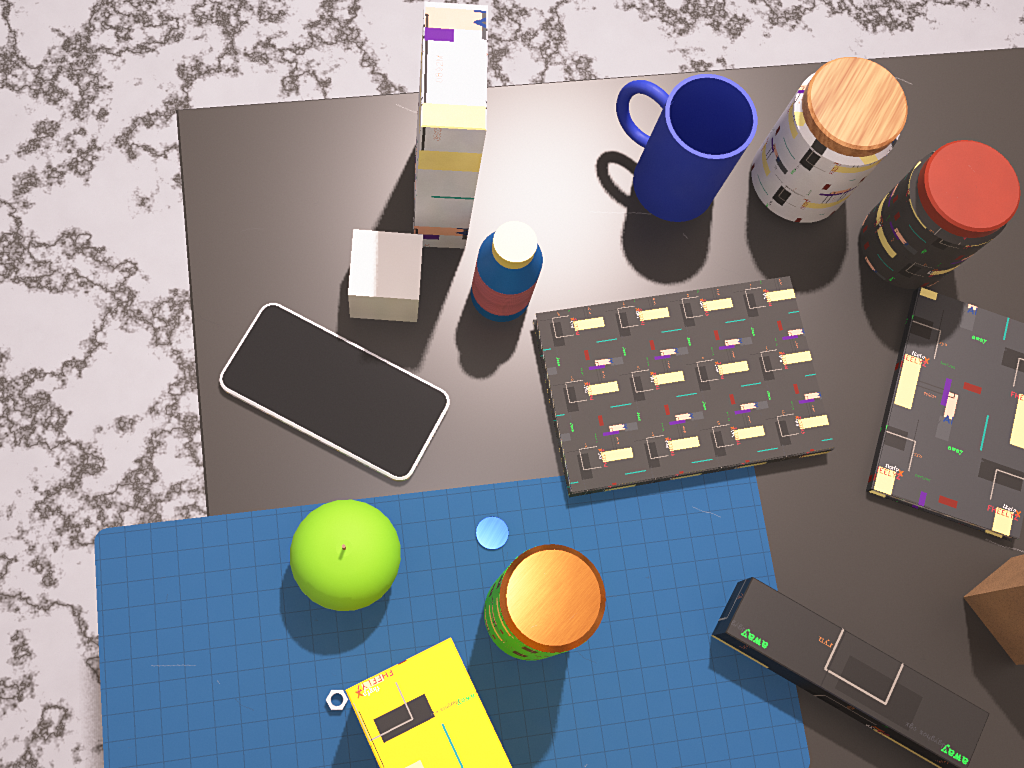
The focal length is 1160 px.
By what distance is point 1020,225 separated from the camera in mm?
956

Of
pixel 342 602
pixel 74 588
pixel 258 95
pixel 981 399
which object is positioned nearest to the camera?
pixel 342 602

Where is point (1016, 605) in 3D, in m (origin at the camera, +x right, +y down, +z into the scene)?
(0.350, 0.153, 0.807)

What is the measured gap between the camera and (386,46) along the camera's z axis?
1.963 metres

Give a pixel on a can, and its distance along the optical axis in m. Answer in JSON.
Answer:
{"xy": [545, 603], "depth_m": 0.710}

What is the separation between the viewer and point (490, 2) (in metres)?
2.008

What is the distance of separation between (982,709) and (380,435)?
46.3 centimetres

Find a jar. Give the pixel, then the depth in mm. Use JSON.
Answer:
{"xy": [940, 214], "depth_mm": 821}

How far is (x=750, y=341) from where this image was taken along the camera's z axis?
2.903 feet

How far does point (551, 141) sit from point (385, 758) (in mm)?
525

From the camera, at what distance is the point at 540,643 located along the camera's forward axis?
703 mm

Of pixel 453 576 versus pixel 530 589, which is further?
pixel 453 576

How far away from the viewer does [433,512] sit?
0.840m

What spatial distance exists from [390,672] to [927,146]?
650mm

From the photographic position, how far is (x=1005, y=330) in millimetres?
916

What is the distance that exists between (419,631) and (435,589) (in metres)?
0.031

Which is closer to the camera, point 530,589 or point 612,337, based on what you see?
point 530,589

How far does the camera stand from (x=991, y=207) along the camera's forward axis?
0.825 m

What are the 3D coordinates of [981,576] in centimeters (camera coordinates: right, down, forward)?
(35.2, 14.4, 87.2)
